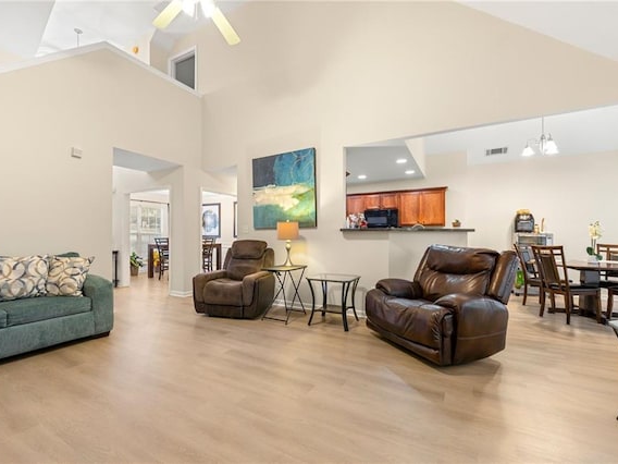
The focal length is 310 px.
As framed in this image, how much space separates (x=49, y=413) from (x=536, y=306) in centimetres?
578

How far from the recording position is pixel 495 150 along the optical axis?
265 inches

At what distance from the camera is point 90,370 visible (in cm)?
241

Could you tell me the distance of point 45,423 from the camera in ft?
5.66

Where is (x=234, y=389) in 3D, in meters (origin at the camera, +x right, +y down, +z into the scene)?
(-0.53, 1.10, 2.16)

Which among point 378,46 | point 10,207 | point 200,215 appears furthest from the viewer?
point 200,215

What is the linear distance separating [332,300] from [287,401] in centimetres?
247

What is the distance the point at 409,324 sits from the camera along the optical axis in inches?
105

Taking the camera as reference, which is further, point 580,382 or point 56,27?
point 56,27

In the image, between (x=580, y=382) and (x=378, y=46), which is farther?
(x=378, y=46)

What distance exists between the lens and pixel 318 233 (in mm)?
4521

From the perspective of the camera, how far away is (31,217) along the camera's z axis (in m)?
3.47

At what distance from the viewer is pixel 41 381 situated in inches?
87.3

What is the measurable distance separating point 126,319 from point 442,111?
182 inches

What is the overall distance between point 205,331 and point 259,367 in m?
1.20

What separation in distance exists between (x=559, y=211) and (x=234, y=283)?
6.43 m

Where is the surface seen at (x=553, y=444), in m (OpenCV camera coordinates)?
(1.26, 1.10, 1.64)

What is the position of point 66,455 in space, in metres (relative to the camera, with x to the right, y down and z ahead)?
(-1.18, 1.09, 1.48)

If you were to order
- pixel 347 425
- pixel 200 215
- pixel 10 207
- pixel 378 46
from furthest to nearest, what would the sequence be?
pixel 200 215 > pixel 378 46 > pixel 10 207 > pixel 347 425

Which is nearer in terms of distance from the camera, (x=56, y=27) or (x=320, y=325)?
(x=320, y=325)

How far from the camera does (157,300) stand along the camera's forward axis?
5056 millimetres

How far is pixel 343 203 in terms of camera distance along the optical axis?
14.4 feet

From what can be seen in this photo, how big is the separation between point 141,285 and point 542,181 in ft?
27.9
